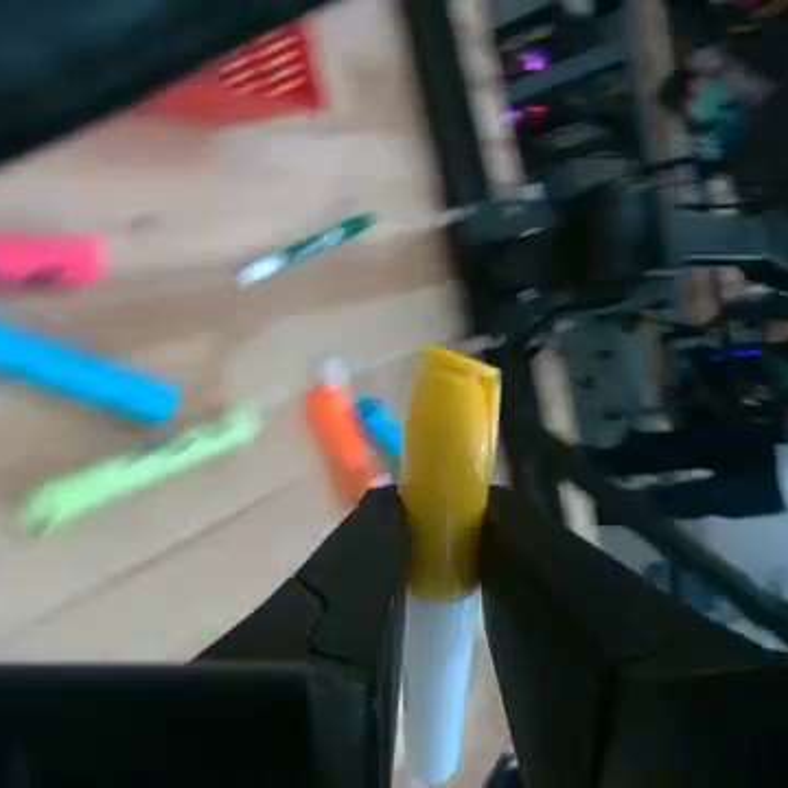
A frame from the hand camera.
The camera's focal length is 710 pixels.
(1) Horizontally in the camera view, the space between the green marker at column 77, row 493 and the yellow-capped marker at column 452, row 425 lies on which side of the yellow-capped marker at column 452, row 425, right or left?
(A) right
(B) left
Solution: (B) left
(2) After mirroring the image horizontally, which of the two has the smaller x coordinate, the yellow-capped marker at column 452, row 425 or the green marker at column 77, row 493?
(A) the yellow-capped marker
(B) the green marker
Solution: (A) the yellow-capped marker
